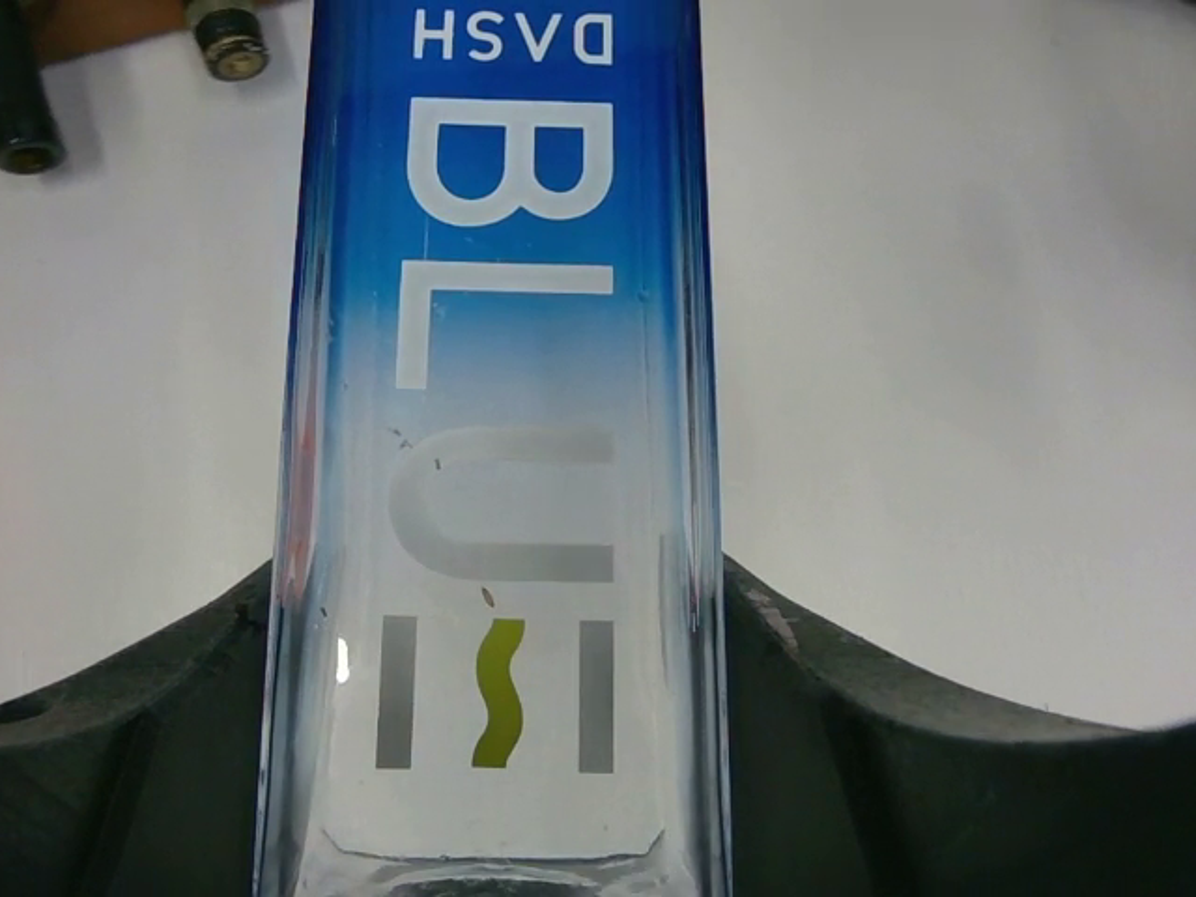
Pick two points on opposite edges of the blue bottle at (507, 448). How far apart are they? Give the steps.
Real size ≈ 5.7 cm
Edges: (284, 448), (714, 448)
Size in the image = 714 - 284 = 430 px
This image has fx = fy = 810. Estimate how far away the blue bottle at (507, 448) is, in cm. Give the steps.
Distance from the camera = focal length · real size / size in the image = 810 · 5.7 / 430 = 10.7 cm
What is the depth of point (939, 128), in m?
0.397
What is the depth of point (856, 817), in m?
0.069
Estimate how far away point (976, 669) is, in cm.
35.4
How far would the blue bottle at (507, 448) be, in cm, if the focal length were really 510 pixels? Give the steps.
Distance from the camera = focal length · real size / size in the image = 510 · 5.7 / 430 = 6.8 cm
